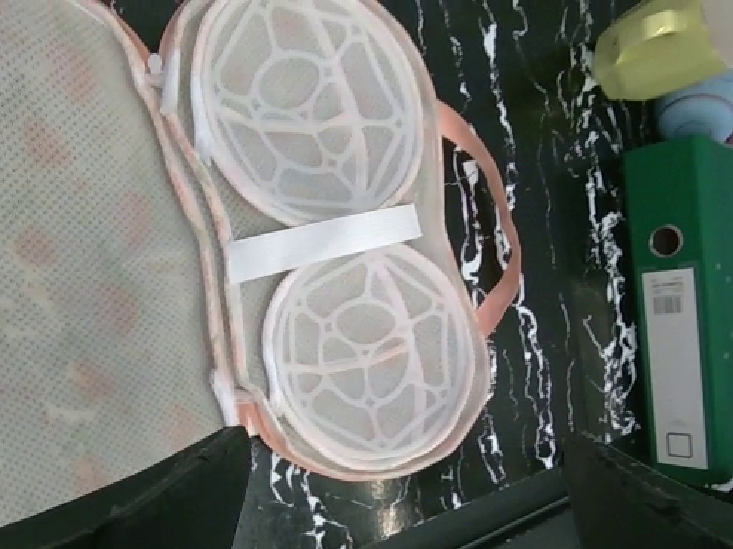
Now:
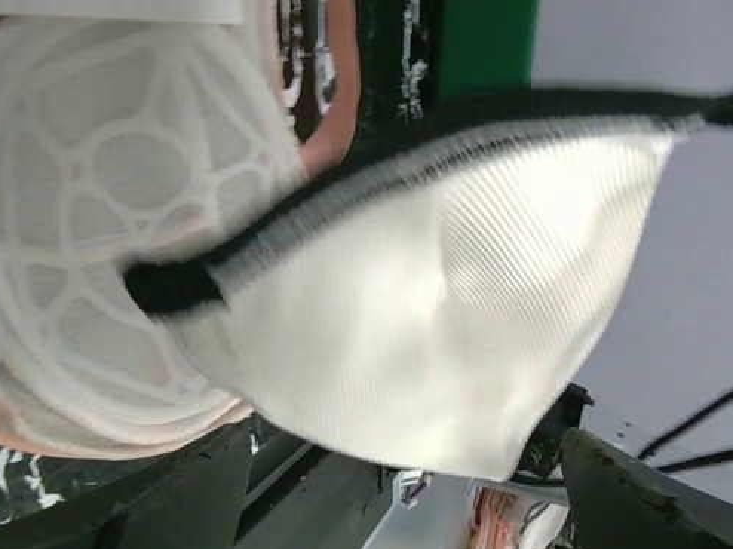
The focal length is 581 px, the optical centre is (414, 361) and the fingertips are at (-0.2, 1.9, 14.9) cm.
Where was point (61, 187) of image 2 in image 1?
[319, 336]
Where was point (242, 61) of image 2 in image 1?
[419, 257]
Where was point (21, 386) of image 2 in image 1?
[291, 428]
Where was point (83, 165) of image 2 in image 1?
[331, 324]
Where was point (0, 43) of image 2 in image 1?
[291, 279]
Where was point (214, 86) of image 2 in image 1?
[404, 273]
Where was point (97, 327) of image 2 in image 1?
[334, 404]
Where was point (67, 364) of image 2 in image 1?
[315, 421]
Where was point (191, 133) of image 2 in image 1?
[393, 300]
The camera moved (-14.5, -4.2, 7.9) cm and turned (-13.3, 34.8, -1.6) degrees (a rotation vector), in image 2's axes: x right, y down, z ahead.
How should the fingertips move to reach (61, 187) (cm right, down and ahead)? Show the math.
Same point in image 1: (319, 336)
Lens distortion: small
Corrected for the turn = (319, 336) rotated by (13.3, -34.8, 1.6) degrees = (-166, 144)
Shift in x = -166 - 61 = -227 px
Pixels from centre = -166 - 414 = -580 px
Depth = (focal length · move right - pixels from centre · move ahead) / shift = (581 · (-14.5) - (-580) · 7.9) / (-227) = (-8424.5 - (-4582)) / (-227) = -3842.5 / (-227) = 16.9 cm
Right of the camera = (x - centre x) · depth / focal length = (61 - 414) · 16.9 / 581 = -10.3 cm
Down from the camera = (y - centre y) · depth / focal length = (187 - 361) · 16.9 / 581 = -5.1 cm
Offset = (right, down, depth) - fingertips = (-10.3, -5.1, 16.9) - (-0.2, 1.9, 14.9) = (-10.1, -7.0, 2.0) cm
Between the fingers? no
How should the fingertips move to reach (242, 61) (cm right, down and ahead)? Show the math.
Same point in image 1: (419, 257)
Lens distortion: small
Corrected for the turn = (419, 257) rotated by (13.3, -34.8, 1.6) degrees = (4, 57)
Shift in x = 4 - 242 = -238 px
Pixels from centre = 4 - 414 = -410 px
Depth = (focal length · move right - pixels from centre · move ahead) / shift = (581 · (-14.5) - (-410) · 7.9) / (-238) = (-8424.5 - (-3239)) / (-238) = -5185.5 / (-238) = 21.8 cm
Right of the camera ≈ -6.5 cm
Down from the camera ≈ -11.4 cm
Offset = (right, down, depth) - fingertips = (-6.5, -11.4, 21.8) - (-0.2, 1.9, 14.9) = (-6.3, -13.3, 6.9) cm
Between the fingers? no
